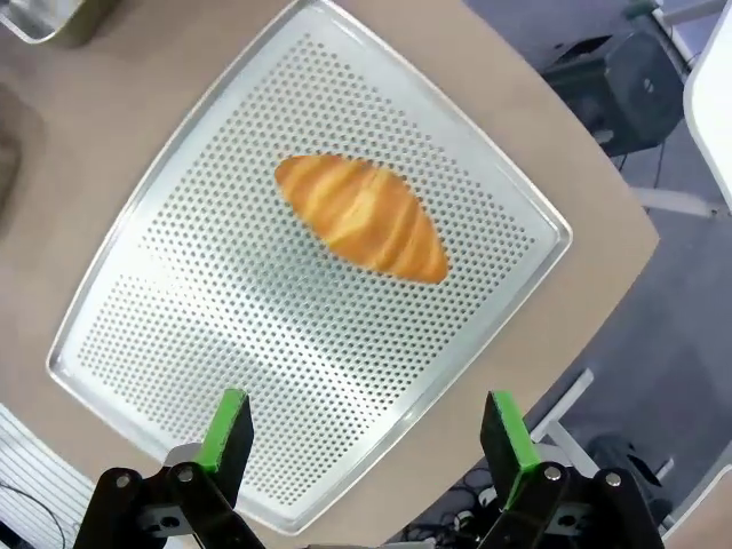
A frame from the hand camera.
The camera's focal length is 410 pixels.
**What depth does the camera see pixel (x=302, y=84) at? Measure in m.**
0.288

**Pick the farther one: pixel (x=304, y=127) or pixel (x=660, y=337).**
pixel (x=660, y=337)

**Camera distance of pixel (x=565, y=284)? Measure in m.**
0.352

**Pick the farther one: pixel (x=183, y=522) or pixel (x=285, y=392).**
pixel (x=285, y=392)

